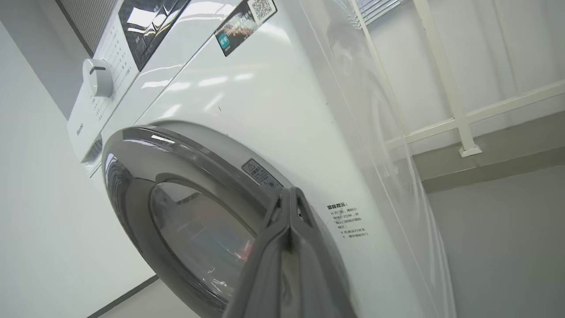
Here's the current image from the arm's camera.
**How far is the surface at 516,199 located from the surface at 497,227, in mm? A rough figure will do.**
~139 mm.

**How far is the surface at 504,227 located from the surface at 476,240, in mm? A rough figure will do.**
~89 mm.

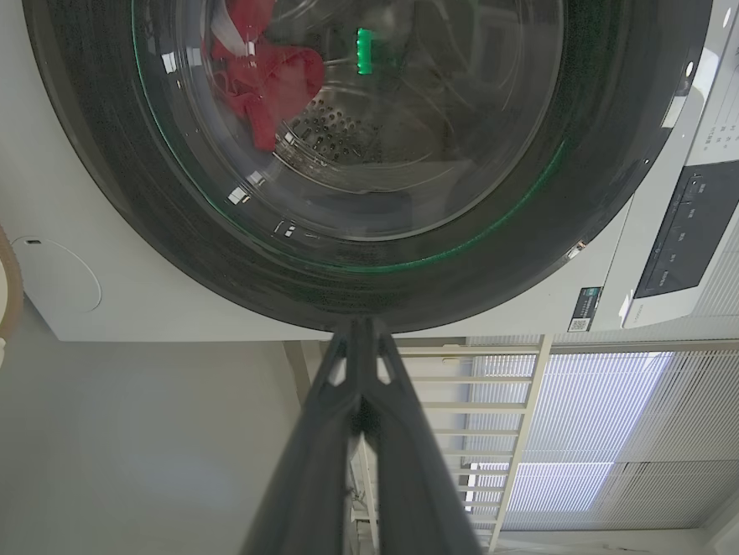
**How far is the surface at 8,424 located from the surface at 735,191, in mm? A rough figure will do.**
~850 mm.

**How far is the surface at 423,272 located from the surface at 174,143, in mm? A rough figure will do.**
~250 mm.

